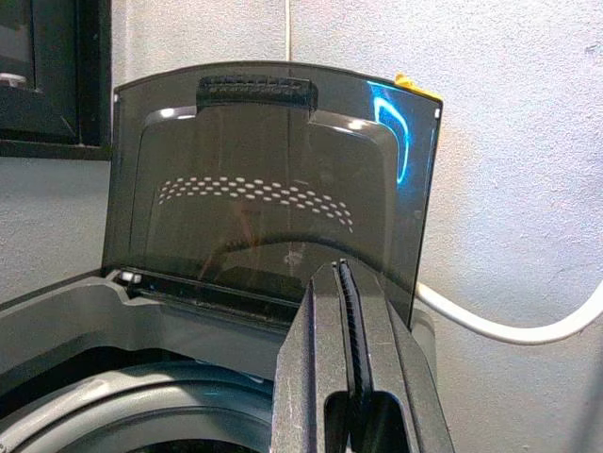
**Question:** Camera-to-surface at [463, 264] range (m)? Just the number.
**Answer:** 0.569

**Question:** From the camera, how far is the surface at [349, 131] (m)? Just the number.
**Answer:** 0.413

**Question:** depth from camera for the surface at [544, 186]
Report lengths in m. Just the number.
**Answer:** 0.524

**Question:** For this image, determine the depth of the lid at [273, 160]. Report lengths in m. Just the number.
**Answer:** 0.446

